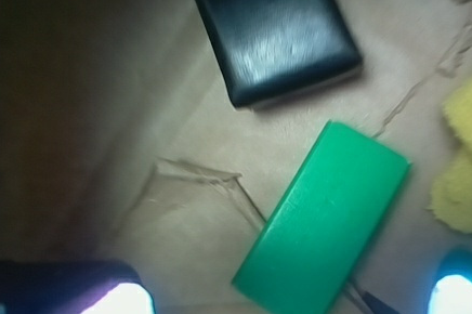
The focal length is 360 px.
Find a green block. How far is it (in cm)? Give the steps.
Position in the image: (297, 267)
Edges: (271, 312), (373, 141)
Size in pixels = sqrt((373 - 271)^2 + (312 - 141)^2) = 199 px
True size: about 6.1 cm
Depth = focal length * true size / size in pixels = 360 * 6.1 / 199 = 11.0 cm
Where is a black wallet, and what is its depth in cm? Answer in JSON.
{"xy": [279, 36], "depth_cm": 11.0}
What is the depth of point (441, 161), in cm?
11.6
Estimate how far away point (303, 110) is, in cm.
12.8
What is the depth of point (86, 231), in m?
0.141
